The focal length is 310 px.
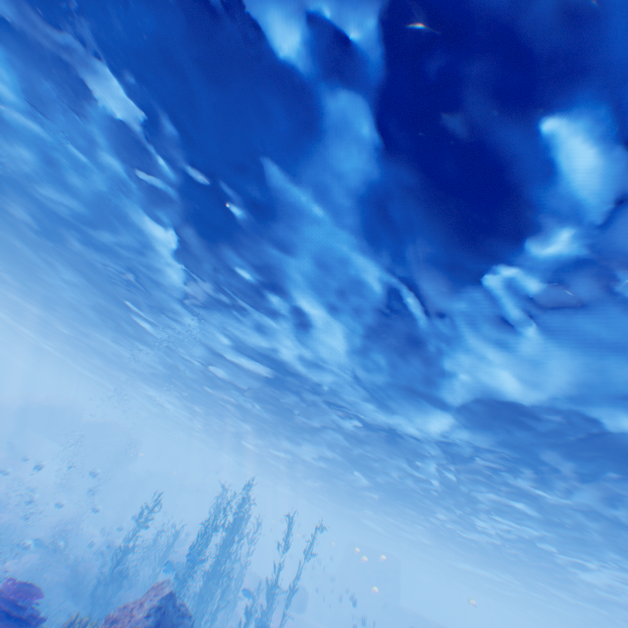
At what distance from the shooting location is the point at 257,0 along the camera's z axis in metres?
5.01

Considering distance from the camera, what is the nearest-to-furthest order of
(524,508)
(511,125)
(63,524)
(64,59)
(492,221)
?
(511,125) → (492,221) → (64,59) → (524,508) → (63,524)

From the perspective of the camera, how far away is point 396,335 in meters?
9.93

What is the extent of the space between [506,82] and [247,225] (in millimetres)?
6406

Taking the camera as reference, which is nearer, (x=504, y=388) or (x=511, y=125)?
(x=511, y=125)

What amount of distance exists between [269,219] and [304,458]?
81.8ft

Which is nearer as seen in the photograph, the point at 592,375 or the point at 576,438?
the point at 592,375

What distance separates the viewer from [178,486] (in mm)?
50125

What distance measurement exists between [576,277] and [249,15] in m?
7.70

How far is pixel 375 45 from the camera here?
4.86 m

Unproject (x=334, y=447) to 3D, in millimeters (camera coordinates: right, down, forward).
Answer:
(1403, 9344, 21906)

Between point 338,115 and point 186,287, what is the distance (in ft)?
31.0

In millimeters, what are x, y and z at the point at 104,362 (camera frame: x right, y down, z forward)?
(-20516, 4757, 30750)

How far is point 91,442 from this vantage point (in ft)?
127

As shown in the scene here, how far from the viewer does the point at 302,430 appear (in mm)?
21688

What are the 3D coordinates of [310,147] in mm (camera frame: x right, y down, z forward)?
(-71, -3428, 6473)

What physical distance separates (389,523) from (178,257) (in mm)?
37975

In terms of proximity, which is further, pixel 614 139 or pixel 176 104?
pixel 176 104

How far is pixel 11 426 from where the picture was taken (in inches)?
1277

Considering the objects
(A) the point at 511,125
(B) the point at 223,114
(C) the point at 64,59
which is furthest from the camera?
(C) the point at 64,59

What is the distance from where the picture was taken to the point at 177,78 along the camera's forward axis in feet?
21.2

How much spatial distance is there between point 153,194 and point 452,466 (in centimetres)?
1782

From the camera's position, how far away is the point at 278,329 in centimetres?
1259
